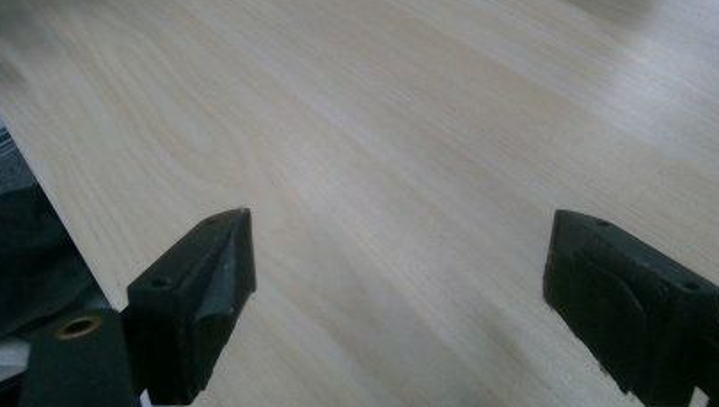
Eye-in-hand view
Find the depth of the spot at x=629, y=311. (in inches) 2.7 in
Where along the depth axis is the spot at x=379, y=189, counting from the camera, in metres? 0.153 m
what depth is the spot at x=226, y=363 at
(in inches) 5.0 in
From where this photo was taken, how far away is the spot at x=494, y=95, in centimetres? 17.2 cm
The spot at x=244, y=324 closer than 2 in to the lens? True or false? false
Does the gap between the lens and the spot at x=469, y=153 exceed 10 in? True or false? false
